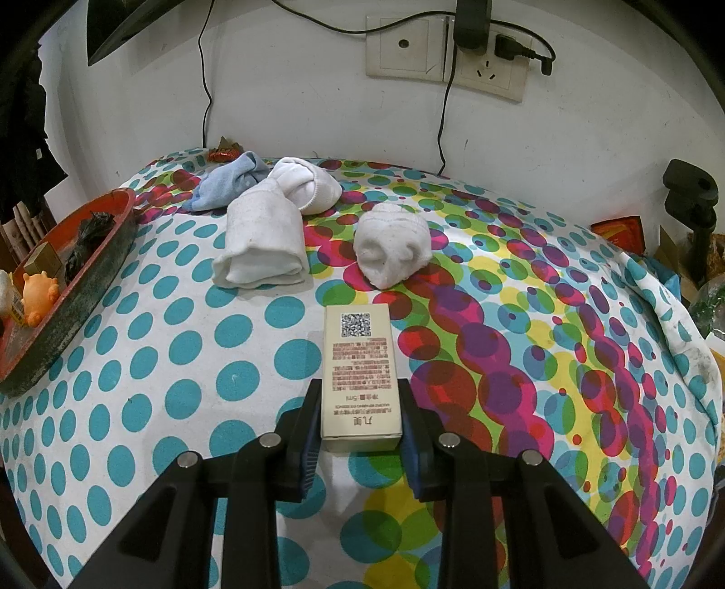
Who's closer to the camera, the spot at (535, 378) or the spot at (508, 315)?
A. the spot at (508, 315)
B. the spot at (535, 378)
-> B
Who's closer to the camera, the spot at (171, 131) or the spot at (263, 225)?
A. the spot at (171, 131)
B. the spot at (263, 225)
-> B
Who's closer to the camera, the spot at (524, 172) or the spot at (454, 443)?
A. the spot at (454, 443)
B. the spot at (524, 172)
-> A
depth from camera for the spot at (287, 346)
A. 6.7 centimetres
B. 14.7 centimetres
-> B
